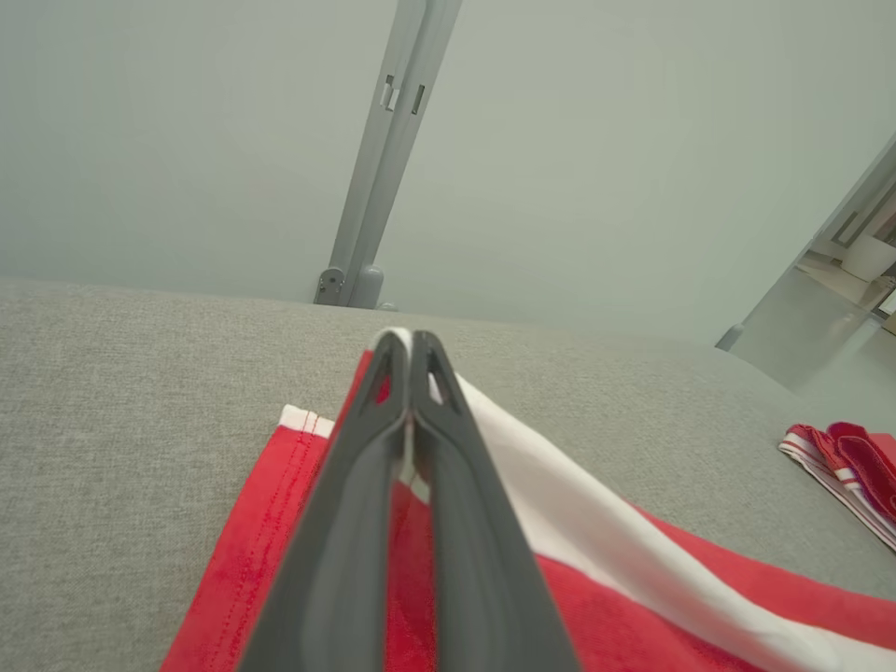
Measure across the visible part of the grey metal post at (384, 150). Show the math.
Physical span ≈ 6.9 cm
Edge pixels: (360, 144), (409, 157)
Apparent span = √((409 − 360)² + (157 − 144)²) = 51 px
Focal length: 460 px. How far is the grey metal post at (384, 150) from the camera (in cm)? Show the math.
Depth = focal length × physical span / apparent span = 460 × 6.9 / 51 = 62.2 cm
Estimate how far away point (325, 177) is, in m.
0.580
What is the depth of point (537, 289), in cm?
82.6
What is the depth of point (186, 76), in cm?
46.9
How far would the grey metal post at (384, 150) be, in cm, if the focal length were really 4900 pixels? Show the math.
Depth = focal length × physical span / apparent span = 4900 × 6.9 / 51 = 662.9 cm
